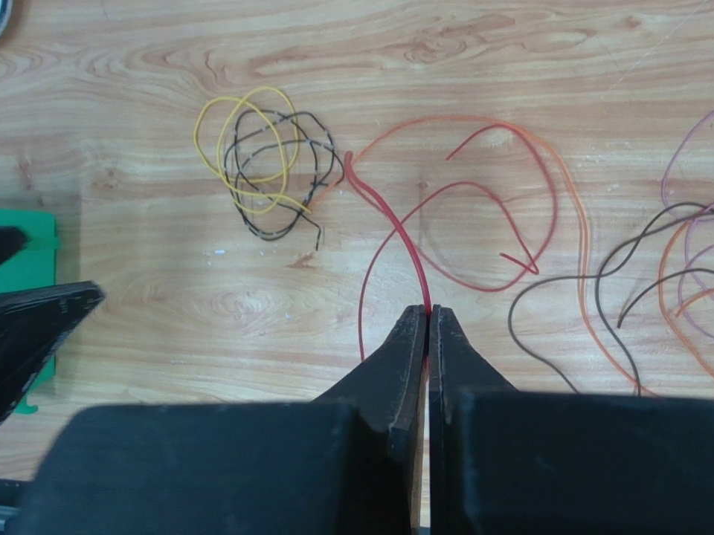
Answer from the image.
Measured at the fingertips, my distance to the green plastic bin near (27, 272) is 41.3 centimeters.
